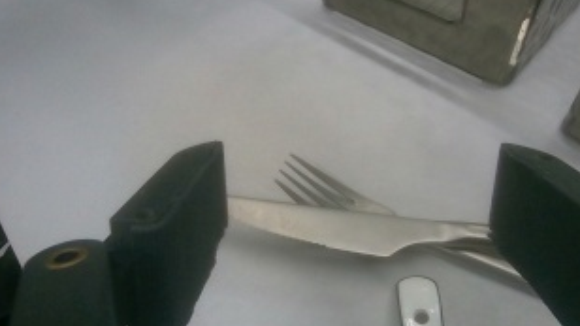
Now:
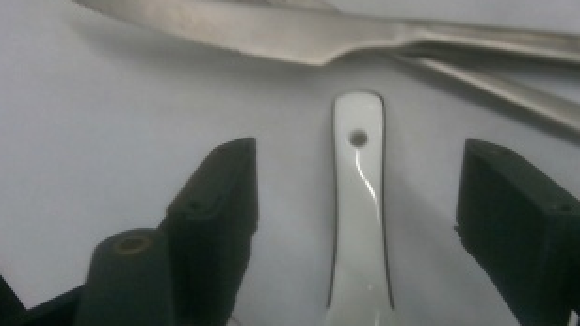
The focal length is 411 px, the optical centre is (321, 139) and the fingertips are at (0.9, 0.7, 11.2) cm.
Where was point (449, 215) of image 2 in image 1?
out of view
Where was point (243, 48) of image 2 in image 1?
[329, 243]
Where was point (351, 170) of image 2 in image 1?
out of view
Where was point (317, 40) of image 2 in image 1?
[383, 237]
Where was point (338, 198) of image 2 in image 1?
out of view
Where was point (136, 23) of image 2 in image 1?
[248, 224]
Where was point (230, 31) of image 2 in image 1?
[319, 230]
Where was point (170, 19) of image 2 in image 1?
[274, 221]
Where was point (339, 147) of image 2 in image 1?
[406, 325]
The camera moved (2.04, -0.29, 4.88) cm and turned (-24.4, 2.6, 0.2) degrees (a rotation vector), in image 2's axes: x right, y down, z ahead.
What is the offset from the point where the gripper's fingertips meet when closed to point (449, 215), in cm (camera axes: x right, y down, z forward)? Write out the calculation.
In image 1: out of view, so can't triangulate
Depth by eye ≈ 13.3 cm
Right of the camera = (x − centre x) × depth / focal length = (449 − 321) × 13.3 / 411 = 4.1 cm
Down from the camera = (y − centre y) × depth / focal length = (215 − 139) × 13.3 / 411 = 2.5 cm
From the fingertips = (right, down, depth) − fingertips = (4.1, 2.5, 13.3) − (0.9, 0.7, 11.2) = (3.2, 1.8, 2.1) cm
Between the fingers? no
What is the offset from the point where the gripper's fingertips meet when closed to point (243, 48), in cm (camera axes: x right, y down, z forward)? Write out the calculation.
In image 1: (329, 243)
Lens distortion: small
With the camera's turn undone = (329, 243) rotated by (24.4, -2.6, -0.2) degrees = (310, 65)
Parallax in x = 310 − 243 = 67 px
Pixels from centre = 310 − 321 = -11 px
Depth = (focal length × move right − pixels from centre × move ahead) / parallax = (411 × 2.04 − (-11) × 4.88) / 67 = (838.44 − (-53.68)) / 67 = 892.12 / 67 = 13.3 cm
Right of the camera = (x − centre x) × depth / focal length = (243 − 321) × 13.3 / 411 = -2.5 cm
Down from the camera = (y − centre y) × depth / focal length = (48 − 139) × 13.3 / 411 = -2.9 cm
From the fingertips = (right, down, depth) − fingertips = (-2.5, -2.9, 13.3) − (0.9, 0.7, 11.2) = (-3.4, -3.6, 2.1) cm
Between the fingers? no
